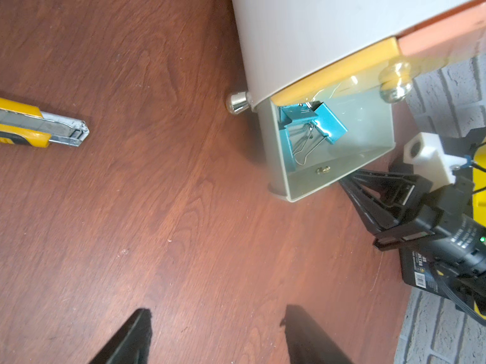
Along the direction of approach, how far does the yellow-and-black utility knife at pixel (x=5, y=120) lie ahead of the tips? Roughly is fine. Still 9 cm.
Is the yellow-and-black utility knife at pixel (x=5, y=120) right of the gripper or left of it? That's left.
